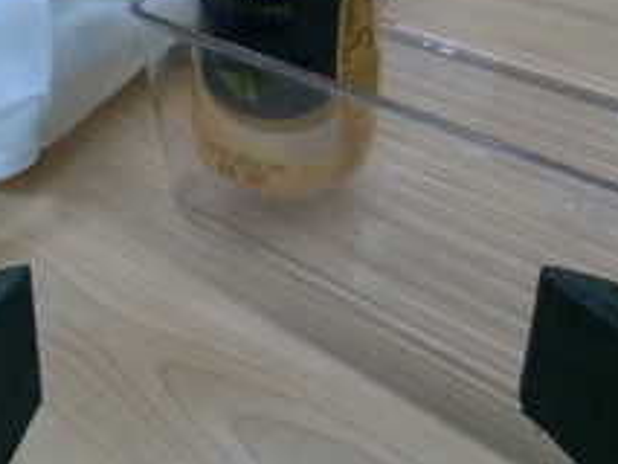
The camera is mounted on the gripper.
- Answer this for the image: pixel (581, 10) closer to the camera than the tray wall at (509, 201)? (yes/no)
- no
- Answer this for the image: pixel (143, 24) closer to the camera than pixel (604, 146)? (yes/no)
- yes
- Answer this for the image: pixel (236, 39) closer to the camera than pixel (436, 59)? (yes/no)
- yes
